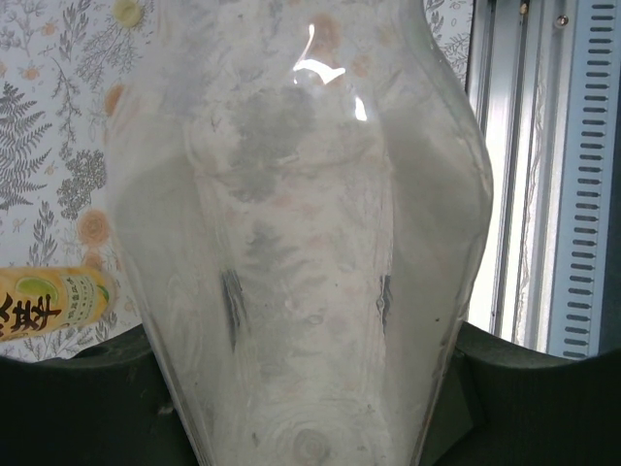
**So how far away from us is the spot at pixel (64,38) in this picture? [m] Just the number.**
0.452

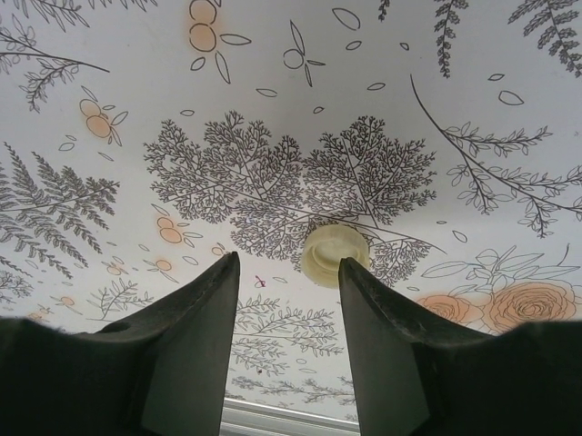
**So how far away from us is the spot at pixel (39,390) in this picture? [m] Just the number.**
0.037

